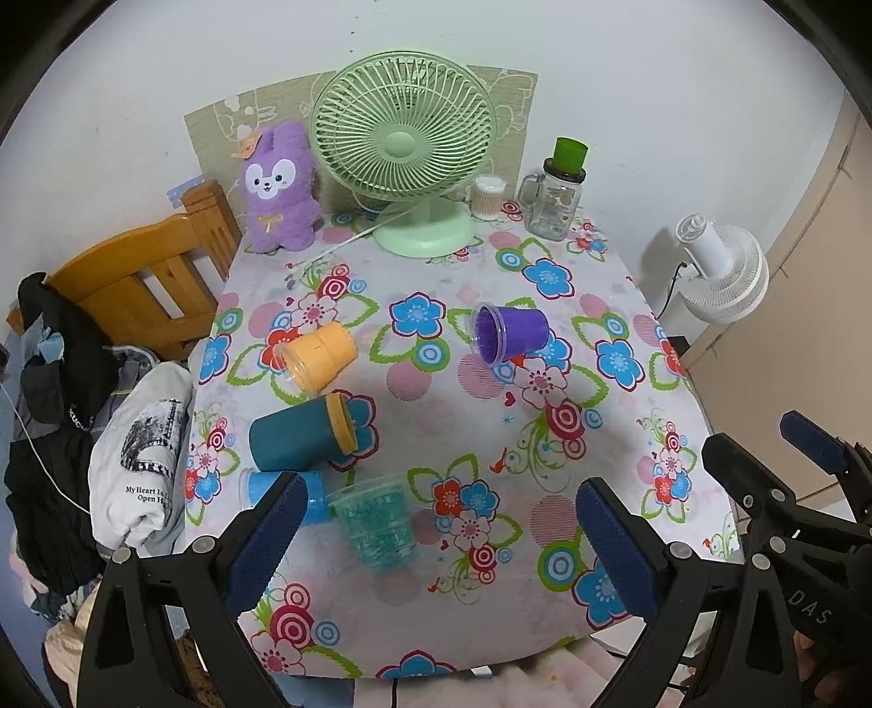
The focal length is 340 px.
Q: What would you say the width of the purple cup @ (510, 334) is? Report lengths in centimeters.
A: 6.2
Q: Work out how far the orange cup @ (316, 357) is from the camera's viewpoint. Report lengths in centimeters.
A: 34.3
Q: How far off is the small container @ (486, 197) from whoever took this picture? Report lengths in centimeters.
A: 52.4
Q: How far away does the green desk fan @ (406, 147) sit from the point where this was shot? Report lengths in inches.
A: 12.0
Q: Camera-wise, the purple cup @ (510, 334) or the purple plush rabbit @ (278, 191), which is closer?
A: purple cup
